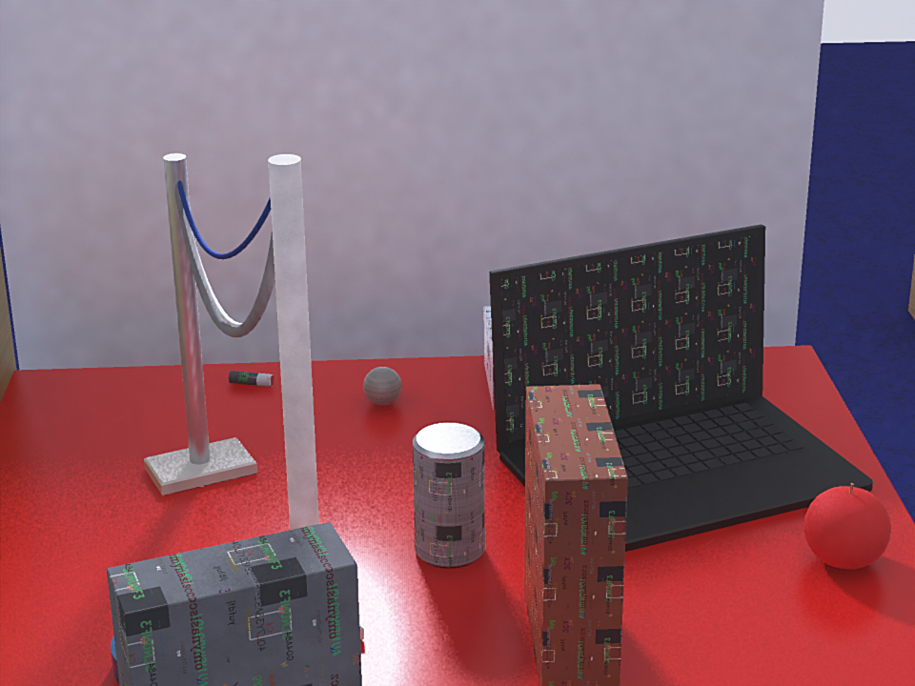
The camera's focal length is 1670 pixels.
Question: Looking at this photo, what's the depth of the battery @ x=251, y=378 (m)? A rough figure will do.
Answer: approximately 1.9 metres

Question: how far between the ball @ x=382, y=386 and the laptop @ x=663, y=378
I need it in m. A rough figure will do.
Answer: approximately 0.3 metres

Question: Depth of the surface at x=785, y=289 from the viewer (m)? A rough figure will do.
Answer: approximately 2.1 metres

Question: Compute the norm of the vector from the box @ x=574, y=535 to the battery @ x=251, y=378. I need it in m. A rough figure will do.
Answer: approximately 0.7 metres

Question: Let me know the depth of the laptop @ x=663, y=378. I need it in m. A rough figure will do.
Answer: approximately 1.8 metres

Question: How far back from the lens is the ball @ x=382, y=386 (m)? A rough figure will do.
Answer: approximately 1.8 metres

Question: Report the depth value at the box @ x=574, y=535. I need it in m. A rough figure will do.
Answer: approximately 1.3 metres

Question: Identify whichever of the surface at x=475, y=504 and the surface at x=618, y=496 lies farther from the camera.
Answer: the surface at x=475, y=504

